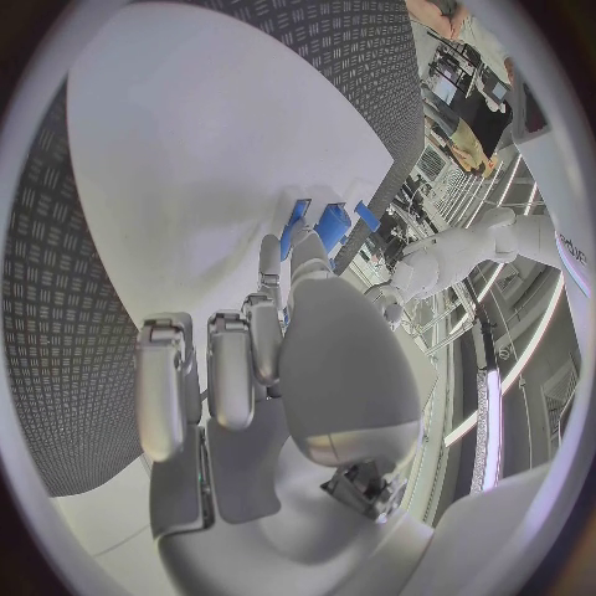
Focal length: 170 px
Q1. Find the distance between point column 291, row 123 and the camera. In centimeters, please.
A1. around 7.5 cm

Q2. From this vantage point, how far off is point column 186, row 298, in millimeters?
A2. around 104 mm

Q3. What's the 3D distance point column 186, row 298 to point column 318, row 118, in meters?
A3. around 0.132 m

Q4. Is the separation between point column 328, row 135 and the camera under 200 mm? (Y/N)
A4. Y

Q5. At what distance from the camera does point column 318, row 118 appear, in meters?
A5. around 0.084 m

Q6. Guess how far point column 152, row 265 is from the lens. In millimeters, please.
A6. around 68 mm

